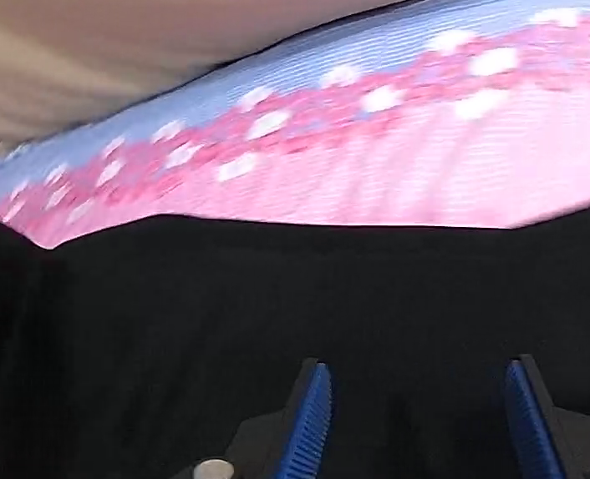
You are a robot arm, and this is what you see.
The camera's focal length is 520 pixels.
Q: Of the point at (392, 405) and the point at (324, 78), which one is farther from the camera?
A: The point at (324, 78)
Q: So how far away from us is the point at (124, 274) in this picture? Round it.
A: About 31 centimeters
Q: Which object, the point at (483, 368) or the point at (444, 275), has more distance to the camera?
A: The point at (444, 275)
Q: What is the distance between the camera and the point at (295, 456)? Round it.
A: About 9 centimeters
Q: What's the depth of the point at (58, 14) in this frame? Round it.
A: About 46 centimeters
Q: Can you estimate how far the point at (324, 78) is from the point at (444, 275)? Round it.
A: About 28 centimeters
